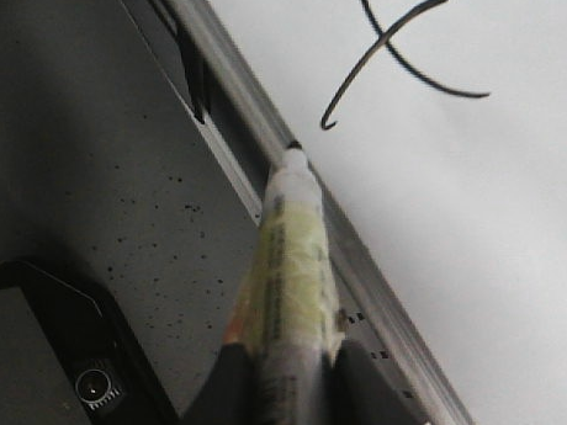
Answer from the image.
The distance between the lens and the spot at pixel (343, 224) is 29 cm.
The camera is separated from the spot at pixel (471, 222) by 26 cm.
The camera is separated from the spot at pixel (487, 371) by 26 cm.
